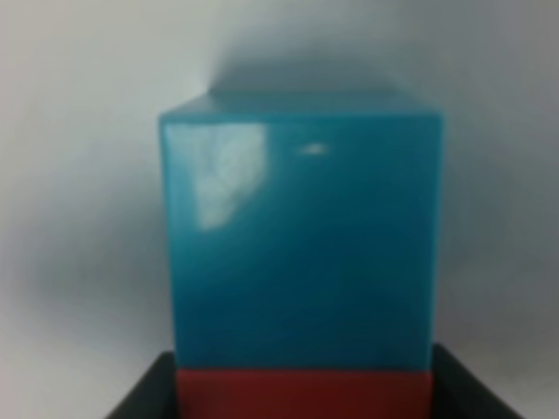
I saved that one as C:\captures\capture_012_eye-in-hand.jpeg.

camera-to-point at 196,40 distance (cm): 13.6
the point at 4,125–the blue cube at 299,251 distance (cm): 8.1
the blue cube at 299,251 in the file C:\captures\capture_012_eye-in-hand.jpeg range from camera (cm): 10.2
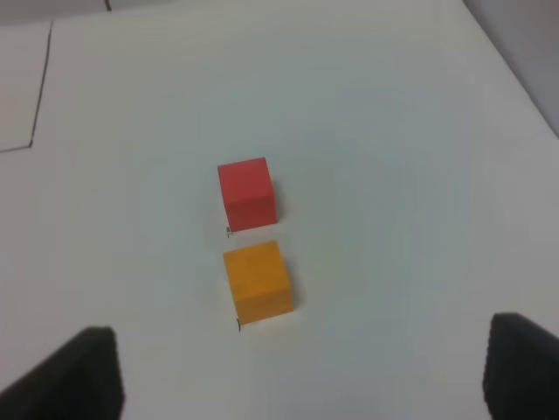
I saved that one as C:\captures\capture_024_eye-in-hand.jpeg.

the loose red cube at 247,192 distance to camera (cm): 41.7
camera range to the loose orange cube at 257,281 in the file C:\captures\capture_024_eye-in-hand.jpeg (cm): 37.2
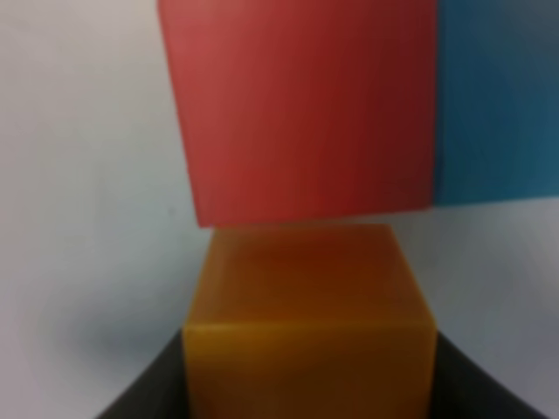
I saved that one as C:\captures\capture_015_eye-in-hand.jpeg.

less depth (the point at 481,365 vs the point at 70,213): point at 481,365
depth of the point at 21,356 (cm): 15.8
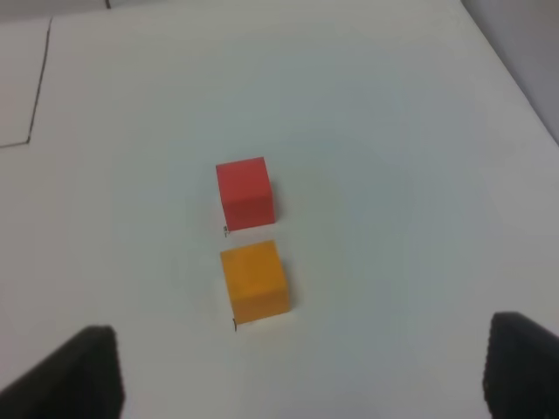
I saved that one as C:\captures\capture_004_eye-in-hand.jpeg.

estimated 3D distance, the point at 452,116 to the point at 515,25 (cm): 13.2
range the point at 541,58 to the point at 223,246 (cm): 36.5
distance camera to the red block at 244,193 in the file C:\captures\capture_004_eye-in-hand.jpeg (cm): 41.6
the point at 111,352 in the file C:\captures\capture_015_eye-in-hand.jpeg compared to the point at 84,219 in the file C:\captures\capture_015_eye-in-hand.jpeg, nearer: point at 111,352 in the file C:\captures\capture_015_eye-in-hand.jpeg
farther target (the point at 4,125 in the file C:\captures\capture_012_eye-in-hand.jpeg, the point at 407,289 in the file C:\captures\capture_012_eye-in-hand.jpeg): point at 4,125 in the file C:\captures\capture_012_eye-in-hand.jpeg
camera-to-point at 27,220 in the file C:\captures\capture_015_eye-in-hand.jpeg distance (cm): 14.2
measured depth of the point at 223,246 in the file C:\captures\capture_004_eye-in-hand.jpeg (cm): 44.3
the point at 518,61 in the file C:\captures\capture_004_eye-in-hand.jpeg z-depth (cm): 57.1
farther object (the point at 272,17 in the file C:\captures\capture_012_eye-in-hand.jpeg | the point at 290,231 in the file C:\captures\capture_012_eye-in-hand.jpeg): point at 272,17 in the file C:\captures\capture_012_eye-in-hand.jpeg
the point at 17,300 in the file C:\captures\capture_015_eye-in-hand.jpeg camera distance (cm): 15.1
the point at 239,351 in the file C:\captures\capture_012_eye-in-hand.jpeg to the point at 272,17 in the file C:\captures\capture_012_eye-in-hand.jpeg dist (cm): 7.0
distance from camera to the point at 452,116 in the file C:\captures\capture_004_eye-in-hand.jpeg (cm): 53.4
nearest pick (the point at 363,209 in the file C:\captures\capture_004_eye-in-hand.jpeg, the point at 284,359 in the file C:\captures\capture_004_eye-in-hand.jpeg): point at 284,359 in the file C:\captures\capture_004_eye-in-hand.jpeg
